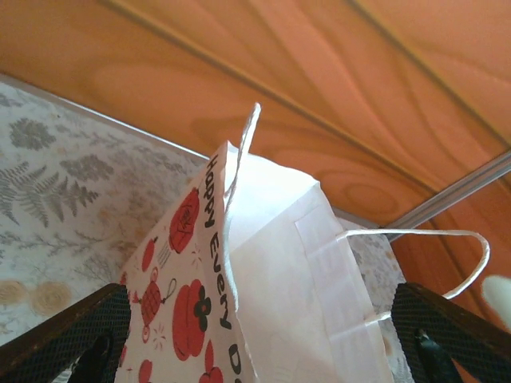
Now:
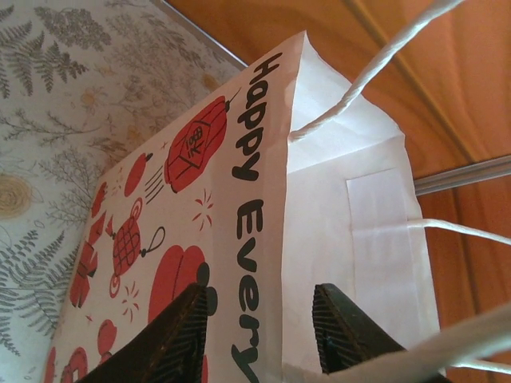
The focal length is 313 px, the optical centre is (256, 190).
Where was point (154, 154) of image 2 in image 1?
[159, 236]
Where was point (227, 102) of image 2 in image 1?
[197, 189]
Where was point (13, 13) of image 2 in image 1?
[46, 169]
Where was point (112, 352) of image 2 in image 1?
[150, 381]
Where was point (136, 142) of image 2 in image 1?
[143, 239]
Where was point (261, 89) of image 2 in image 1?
[211, 177]
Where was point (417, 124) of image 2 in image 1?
[374, 174]
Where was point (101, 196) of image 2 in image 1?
[123, 283]
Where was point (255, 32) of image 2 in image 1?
[220, 138]
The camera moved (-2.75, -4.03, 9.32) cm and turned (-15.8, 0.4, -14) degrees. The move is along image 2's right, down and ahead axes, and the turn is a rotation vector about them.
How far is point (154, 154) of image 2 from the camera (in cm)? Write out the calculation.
Same point in image 1: (159, 236)
Lens distortion: small
With the camera's turn undone = (159, 236) rotated by (15.8, -0.4, 14) degrees = (158, 125)
Parallax in y = 125 − 154 = -29 px
Pixels from centre = 125 − 190 = -65 px
Depth = (focal length × move down − pixels from centre × move ahead) / parallax = (313 × (-4.03) − (-65) × 9.32) / (-29) = (-1261.39 − (-605.8)) / (-29) = -655.59 / (-29) = 22.6 cm
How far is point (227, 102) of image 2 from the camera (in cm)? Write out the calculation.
Same point in image 1: (197, 189)
Lens distortion: small
With the camera's turn undone = (197, 189) rotated by (15.8, -0.4, 14) degrees = (205, 86)
Parallax in x = 205 − 227 = -22 px
Pixels from centre = 205 − 256 = -51 px
Depth = (focal length × move right − pixels from centre × move ahead) / parallax = (313 × (-2.75) − (-51) × 9.32) / (-22) = (-860.75 − (-475.32)) / (-22) = -385.43 / (-22) = 17.5 cm
